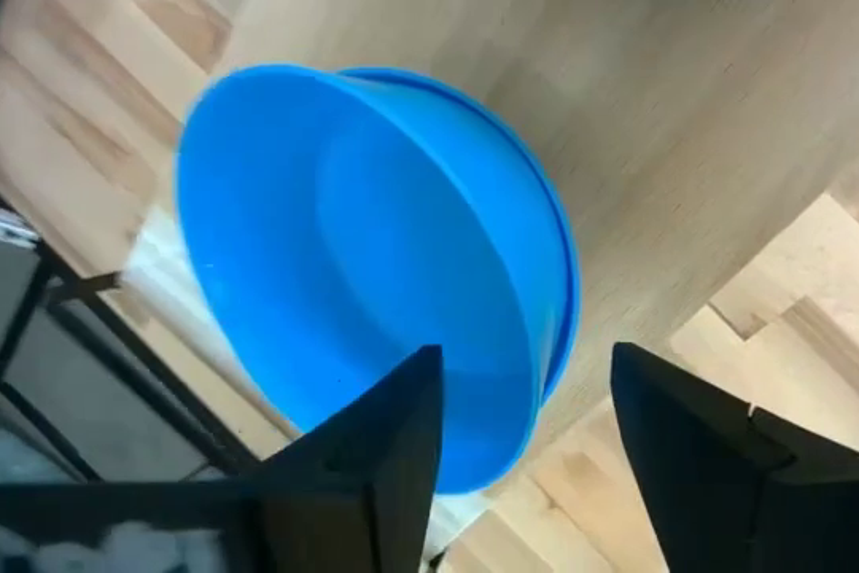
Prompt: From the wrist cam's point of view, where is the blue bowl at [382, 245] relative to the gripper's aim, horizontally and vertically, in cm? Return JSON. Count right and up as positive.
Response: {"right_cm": -4.8, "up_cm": 0.6}

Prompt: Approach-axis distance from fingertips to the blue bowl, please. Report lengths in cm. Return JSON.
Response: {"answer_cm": 7.4}

